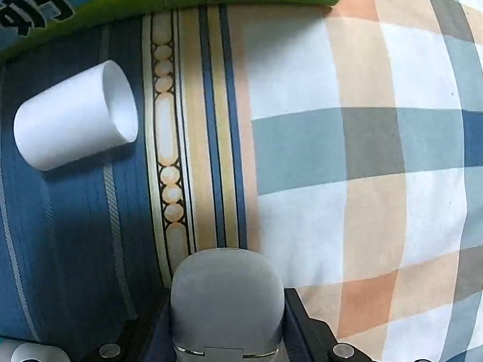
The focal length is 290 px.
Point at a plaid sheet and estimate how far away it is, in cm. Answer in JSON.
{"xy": [413, 139], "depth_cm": 10.5}
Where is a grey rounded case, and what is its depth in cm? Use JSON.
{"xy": [226, 316], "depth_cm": 10.2}
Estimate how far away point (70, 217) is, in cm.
11.5
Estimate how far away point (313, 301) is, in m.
0.120
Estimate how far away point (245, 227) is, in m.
0.114
